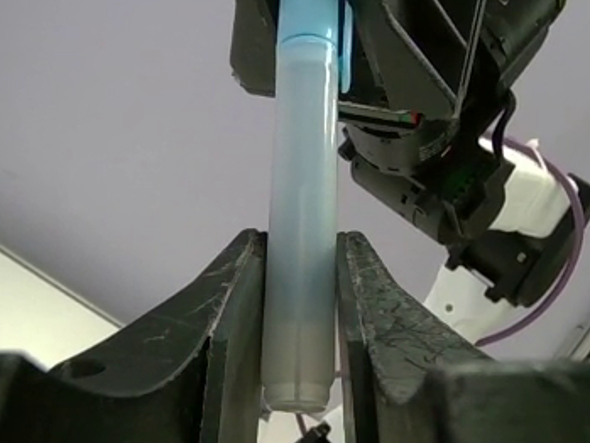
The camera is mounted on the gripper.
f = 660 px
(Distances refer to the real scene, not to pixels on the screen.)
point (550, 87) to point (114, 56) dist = 56.0 centimetres.
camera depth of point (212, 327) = 9.2 centimetres.
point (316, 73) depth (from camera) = 14.6 centimetres.
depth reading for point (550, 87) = 79.4 centimetres.
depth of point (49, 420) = 3.6 centimetres.
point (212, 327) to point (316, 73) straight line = 7.4 centimetres.
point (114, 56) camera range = 86.4 centimetres.
